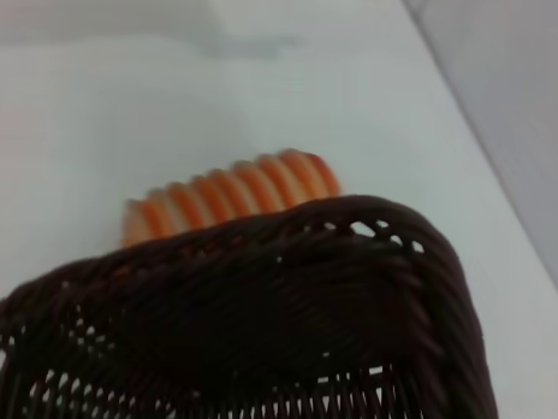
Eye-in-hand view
<question>am i right that the spot at pixel (446,9) is further from camera than the spot at pixel (510,344)
Yes or no?</question>
<answer>yes</answer>
<question>Depth of the bread at (232,193) from the viewer? A rough figure will do.</question>
<answer>roughly 17 in</answer>
<question>Please tell me the depth of the spot at pixel (485,177) as seen from the camera. A rough figure will do.</question>
<answer>roughly 22 in</answer>
<question>Could you tell me how far apart the spot at pixel (446,9) and the bread at (232,193) really are? A rough figure will do.</question>
<answer>roughly 12 in</answer>
